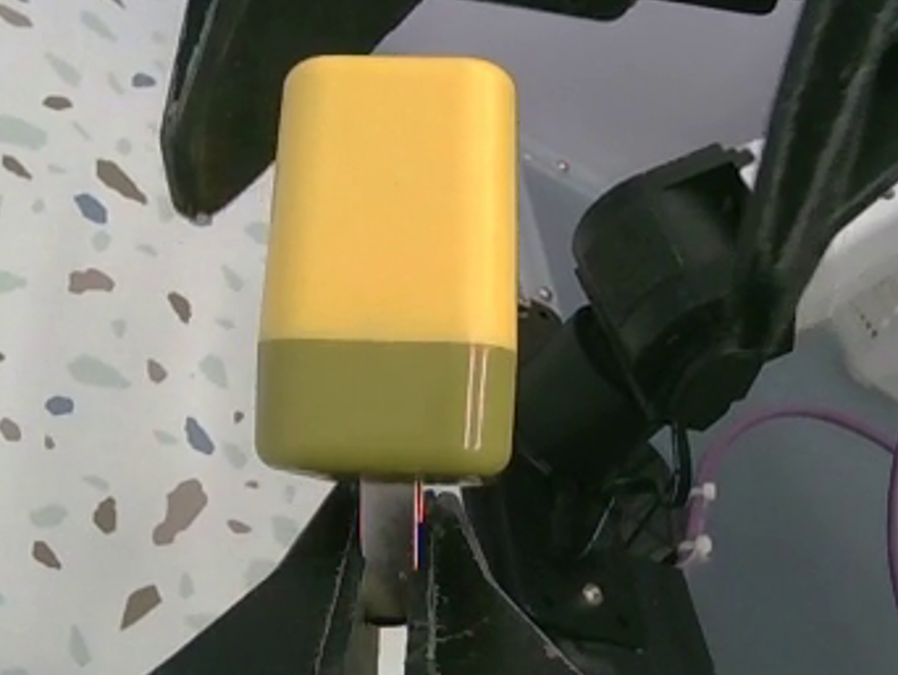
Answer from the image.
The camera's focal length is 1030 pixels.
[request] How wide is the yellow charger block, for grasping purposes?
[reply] Approximately 0.025 m
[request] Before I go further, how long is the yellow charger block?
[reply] Approximately 0.043 m
